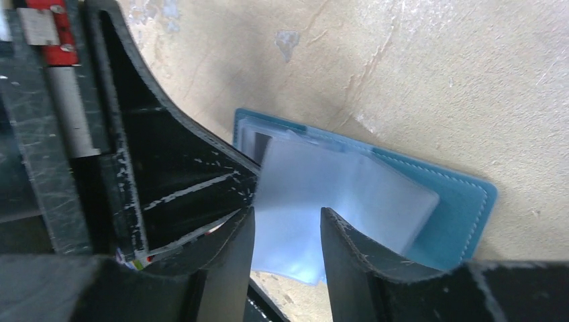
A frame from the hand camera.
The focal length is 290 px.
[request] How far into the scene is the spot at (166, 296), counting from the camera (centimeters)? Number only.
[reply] 4.7
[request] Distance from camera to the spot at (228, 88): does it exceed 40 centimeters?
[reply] Nope
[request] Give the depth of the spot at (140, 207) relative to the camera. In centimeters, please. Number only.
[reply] 11.6
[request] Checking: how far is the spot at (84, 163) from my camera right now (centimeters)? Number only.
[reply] 10.1
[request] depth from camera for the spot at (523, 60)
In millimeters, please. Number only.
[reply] 113
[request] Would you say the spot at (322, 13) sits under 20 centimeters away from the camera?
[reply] Yep
